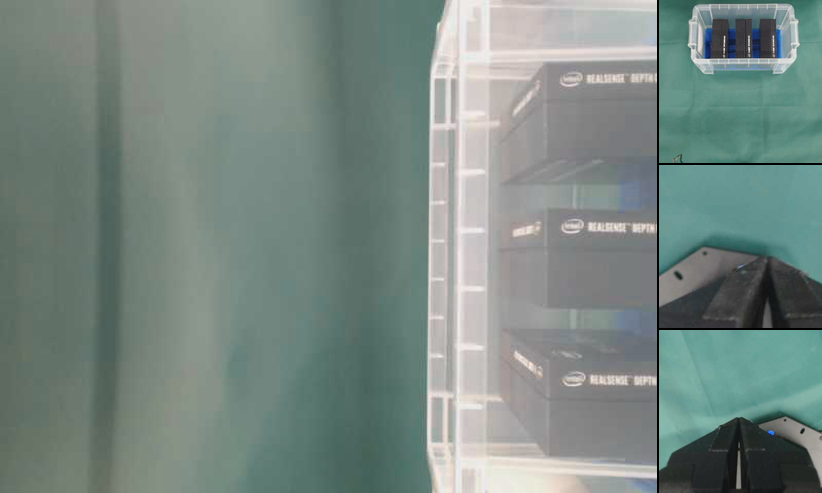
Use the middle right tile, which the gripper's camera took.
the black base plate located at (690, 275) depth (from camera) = 0.447 m.
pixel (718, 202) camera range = 0.422 m.
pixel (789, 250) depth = 0.437 m.
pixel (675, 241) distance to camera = 0.435 m.
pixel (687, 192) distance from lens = 0.419 m.
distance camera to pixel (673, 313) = 0.099 m.
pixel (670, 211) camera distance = 0.426 m.
